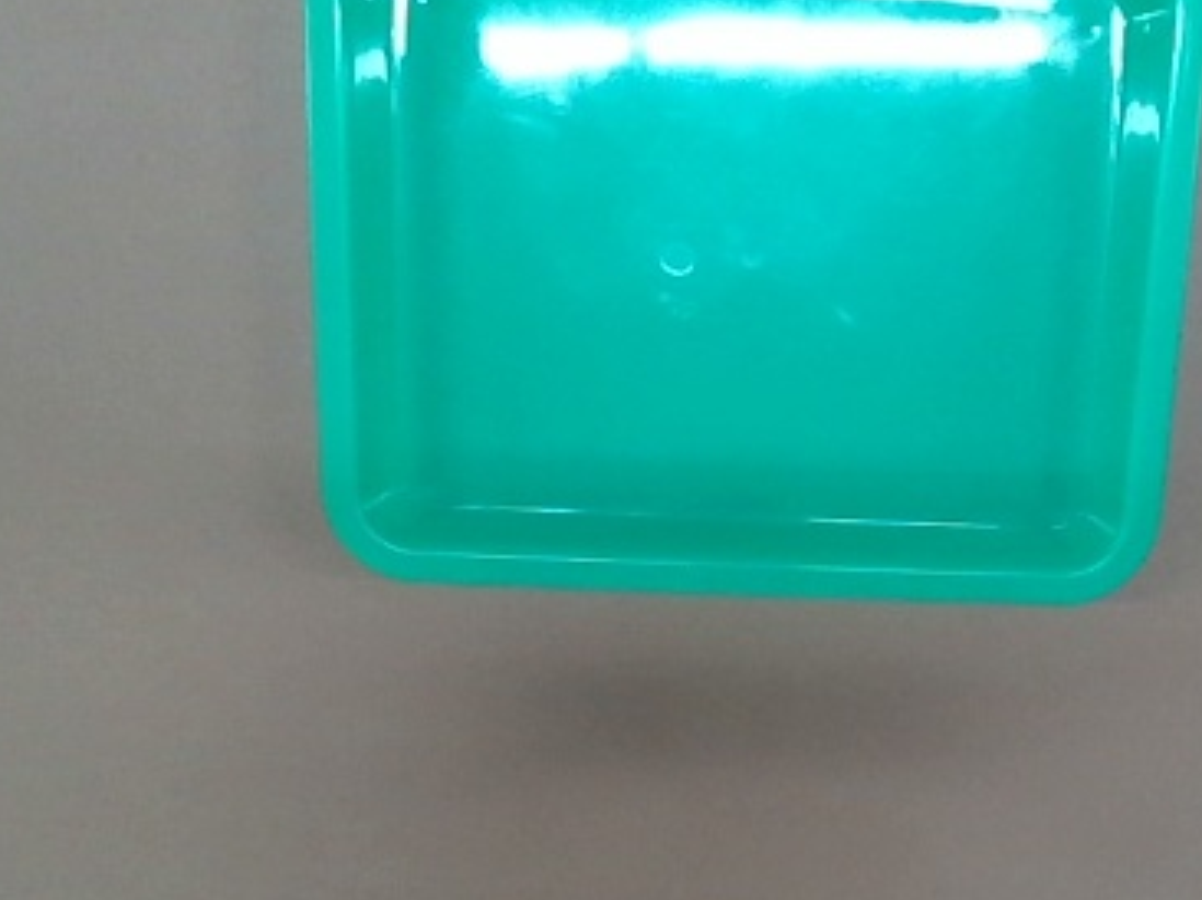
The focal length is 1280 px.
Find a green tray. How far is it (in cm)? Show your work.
Location: (756, 215)
Edge pixels: (312, 223), (1185, 260)
Span in the image = sqrt((1185 - 312)^2 + (260 - 223)^2) = 874 px
Physical span: about 33.0 cm
Depth = focal length * physical span / span in the image = 1280 * 33.0 / 874 = 48.3 cm
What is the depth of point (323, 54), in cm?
46.1
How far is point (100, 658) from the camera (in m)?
0.542
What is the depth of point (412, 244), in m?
0.505
